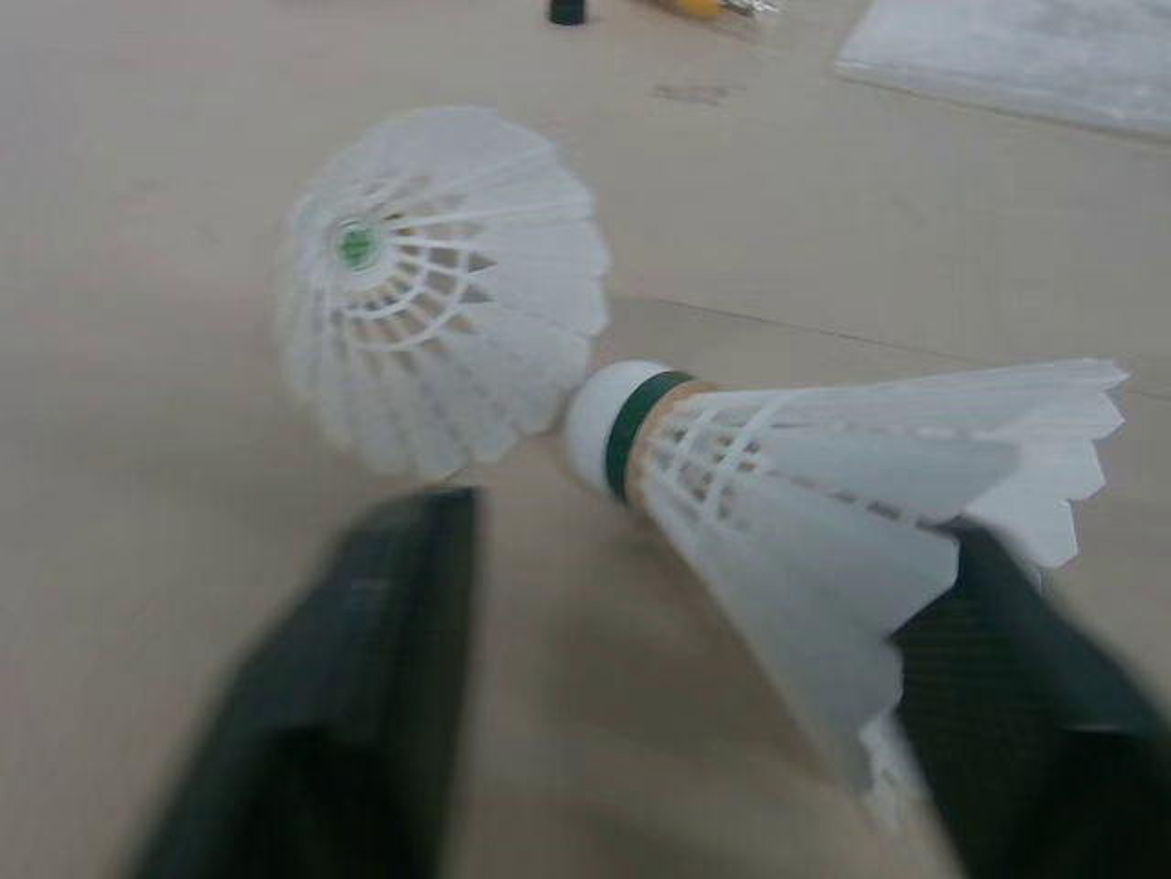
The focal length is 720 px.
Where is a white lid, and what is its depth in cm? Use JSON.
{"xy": [604, 394], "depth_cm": 13.6}
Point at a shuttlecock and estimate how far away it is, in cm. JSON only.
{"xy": [445, 306], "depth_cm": 14.8}
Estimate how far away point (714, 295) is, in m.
0.20
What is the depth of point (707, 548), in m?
0.11
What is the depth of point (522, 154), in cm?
15.1
